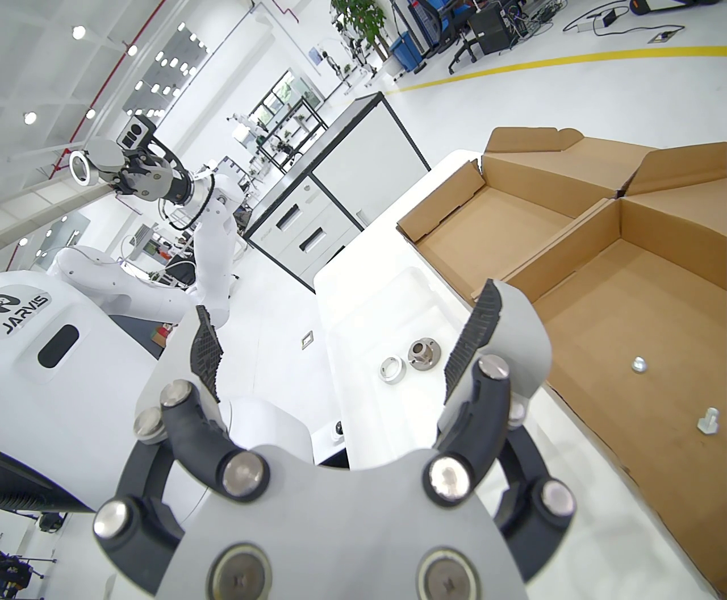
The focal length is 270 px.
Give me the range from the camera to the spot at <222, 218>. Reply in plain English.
Seen from the camera, the spot at <222, 218> lies at a depth of 0.576 m.
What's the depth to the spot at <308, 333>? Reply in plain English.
The picture puts the spot at <308, 333> at a depth of 2.110 m.
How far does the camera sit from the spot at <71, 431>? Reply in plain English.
The depth of the spot at <71, 431> is 0.304 m.
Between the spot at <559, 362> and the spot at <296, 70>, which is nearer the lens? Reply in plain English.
Weighing the spot at <296, 70> against the spot at <559, 362> for camera distance, the nearer is the spot at <559, 362>.
